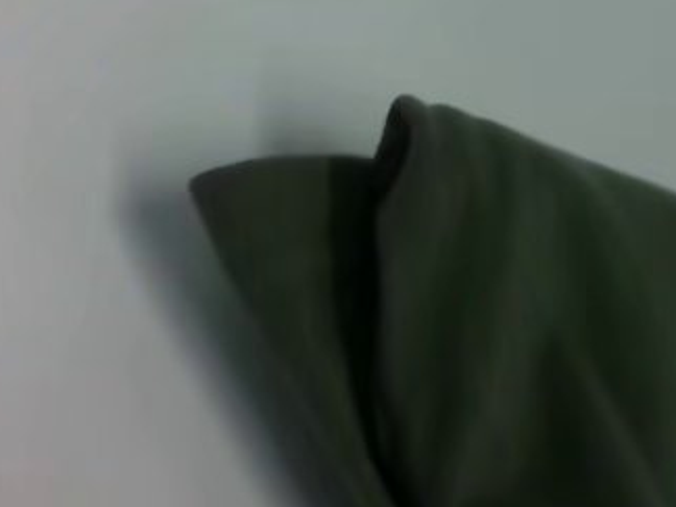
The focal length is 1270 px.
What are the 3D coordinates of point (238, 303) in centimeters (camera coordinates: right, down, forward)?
(-1.6, 0.8, 20.6)

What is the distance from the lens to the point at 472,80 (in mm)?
268

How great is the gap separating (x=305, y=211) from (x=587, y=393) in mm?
63

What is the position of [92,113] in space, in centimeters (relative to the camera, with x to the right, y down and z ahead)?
(-4.0, -2.3, 20.5)

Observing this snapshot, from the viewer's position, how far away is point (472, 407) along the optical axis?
0.711ft

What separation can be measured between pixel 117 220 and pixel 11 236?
18 mm

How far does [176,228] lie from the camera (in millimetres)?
205

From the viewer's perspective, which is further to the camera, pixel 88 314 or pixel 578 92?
pixel 578 92

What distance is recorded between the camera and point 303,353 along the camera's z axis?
206 millimetres

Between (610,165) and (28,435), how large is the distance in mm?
157

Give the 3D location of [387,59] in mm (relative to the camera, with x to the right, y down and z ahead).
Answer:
(10, -39, 254)

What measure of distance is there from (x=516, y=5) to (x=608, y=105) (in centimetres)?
3.2

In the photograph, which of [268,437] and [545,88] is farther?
[545,88]

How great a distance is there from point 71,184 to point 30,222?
0.033 feet

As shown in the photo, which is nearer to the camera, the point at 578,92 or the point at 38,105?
the point at 38,105

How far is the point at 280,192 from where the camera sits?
0.214 m

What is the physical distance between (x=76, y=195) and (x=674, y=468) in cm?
12.6

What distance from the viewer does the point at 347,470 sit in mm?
204

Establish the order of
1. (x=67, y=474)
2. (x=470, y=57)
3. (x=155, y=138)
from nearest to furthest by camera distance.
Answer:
(x=67, y=474) < (x=155, y=138) < (x=470, y=57)

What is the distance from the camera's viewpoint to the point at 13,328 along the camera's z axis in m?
0.181

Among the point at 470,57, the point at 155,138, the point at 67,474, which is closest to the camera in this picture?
the point at 67,474

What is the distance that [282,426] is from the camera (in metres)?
0.202

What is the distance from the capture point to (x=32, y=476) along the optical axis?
0.174 meters
